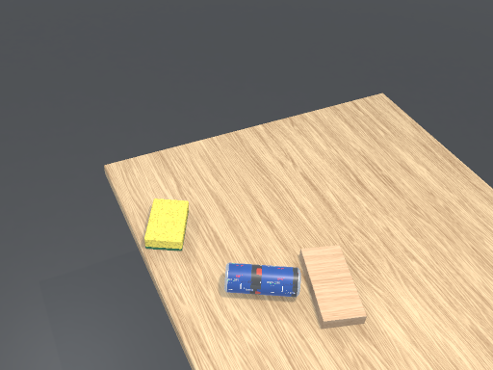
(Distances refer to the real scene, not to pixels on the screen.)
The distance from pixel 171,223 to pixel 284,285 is 26 cm.
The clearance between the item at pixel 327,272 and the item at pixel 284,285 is 2 cm.
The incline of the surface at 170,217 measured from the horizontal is 0°.
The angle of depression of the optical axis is 44°.
